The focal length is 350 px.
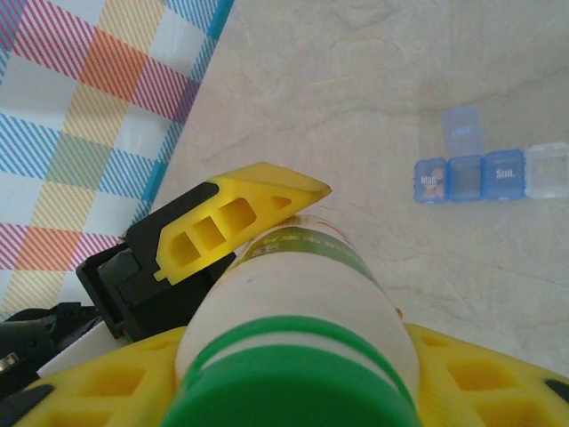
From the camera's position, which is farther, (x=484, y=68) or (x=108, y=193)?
(x=108, y=193)

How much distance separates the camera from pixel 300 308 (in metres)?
0.061

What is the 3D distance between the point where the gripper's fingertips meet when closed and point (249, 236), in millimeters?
39

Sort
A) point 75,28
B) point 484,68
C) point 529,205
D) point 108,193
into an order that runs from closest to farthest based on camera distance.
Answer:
1. point 529,205
2. point 484,68
3. point 75,28
4. point 108,193

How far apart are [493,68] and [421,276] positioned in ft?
0.660

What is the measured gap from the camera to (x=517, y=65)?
0.303 meters

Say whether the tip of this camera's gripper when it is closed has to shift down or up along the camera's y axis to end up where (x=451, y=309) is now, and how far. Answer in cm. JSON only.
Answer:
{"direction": "down", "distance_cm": 4.8}

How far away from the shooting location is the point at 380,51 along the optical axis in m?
0.394

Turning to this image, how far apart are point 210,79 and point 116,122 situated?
0.185m

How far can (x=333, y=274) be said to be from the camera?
71mm

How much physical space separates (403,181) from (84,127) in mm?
525

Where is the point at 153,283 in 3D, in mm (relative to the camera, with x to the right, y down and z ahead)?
(-46, 25, 127)

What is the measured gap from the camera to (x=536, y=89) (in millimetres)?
291

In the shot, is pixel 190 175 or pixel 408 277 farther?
pixel 190 175

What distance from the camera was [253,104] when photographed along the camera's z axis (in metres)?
0.517

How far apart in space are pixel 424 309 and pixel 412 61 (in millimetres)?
253

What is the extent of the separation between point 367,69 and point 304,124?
98 mm

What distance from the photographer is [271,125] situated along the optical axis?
1.595 feet

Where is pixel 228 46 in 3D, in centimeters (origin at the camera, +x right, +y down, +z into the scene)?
(-8.6, -28.1, 58.1)

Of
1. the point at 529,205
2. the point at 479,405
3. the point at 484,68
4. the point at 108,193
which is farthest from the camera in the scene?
the point at 108,193

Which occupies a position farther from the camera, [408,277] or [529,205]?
[408,277]

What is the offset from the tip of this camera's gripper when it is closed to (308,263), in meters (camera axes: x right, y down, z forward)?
(0.005, -0.025, -0.019)

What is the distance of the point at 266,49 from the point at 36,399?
1.769 ft

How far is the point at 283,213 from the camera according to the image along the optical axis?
11.5 centimetres

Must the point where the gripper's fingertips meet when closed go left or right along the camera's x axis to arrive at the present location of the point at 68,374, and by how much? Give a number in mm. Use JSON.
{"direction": "left", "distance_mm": 42}

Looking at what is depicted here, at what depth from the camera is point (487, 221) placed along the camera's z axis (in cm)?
29.9

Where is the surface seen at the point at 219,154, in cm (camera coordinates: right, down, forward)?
(-9.6, -9.5, 55.0)
